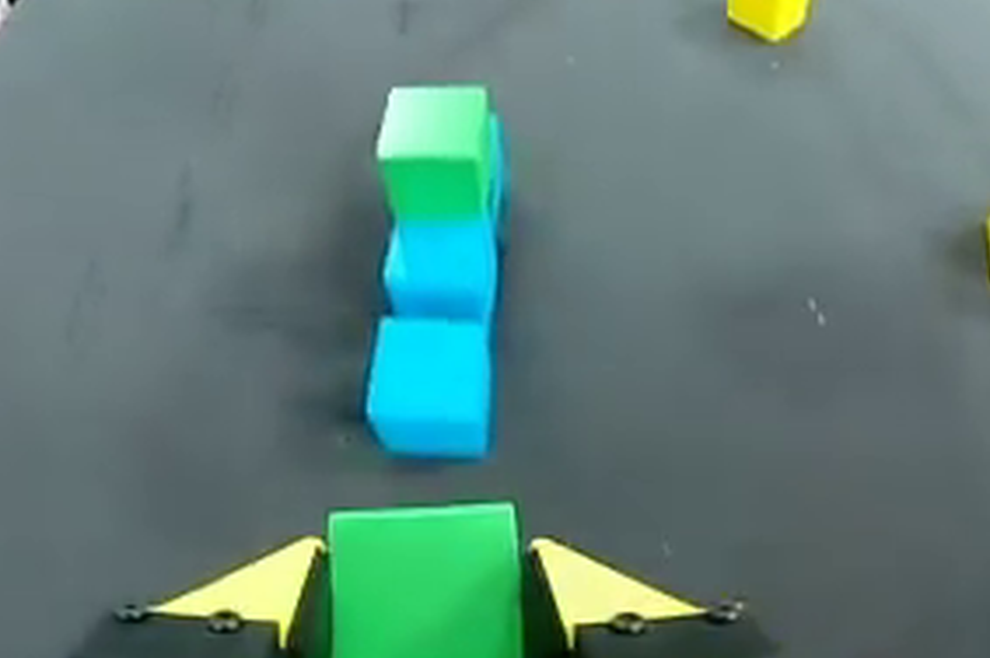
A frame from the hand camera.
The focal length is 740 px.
Input: Tell me the width of the blue cube at pixel x=435, y=362 in the real world.
Options: 94 millimeters | 33 millimeters | 56 millimeters | 20 millimeters
Output: 33 millimeters
Input: Which object lies further away from the lens, the green cube at pixel x=428, y=579 or the blue cube at pixel x=435, y=362?
Options: the green cube | the blue cube
Output: the blue cube
Input: Q: distance between the green cube at pixel x=428, y=579 and the blue cube at pixel x=435, y=362?
Options: 363 millimeters | 688 millimeters | 191 millimeters | 101 millimeters
Output: 101 millimeters
